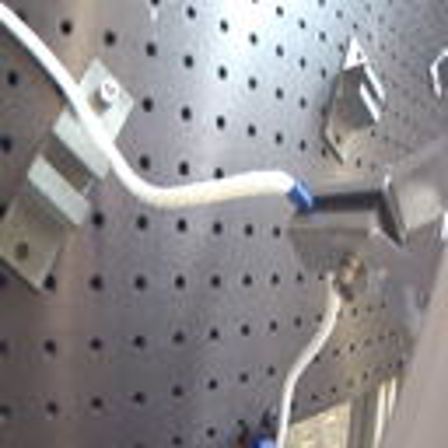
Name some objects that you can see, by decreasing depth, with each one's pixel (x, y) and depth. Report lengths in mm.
1. gray metal bracket: [358, 96], 269 mm
2. gray metal bracket: [50, 201], 140 mm

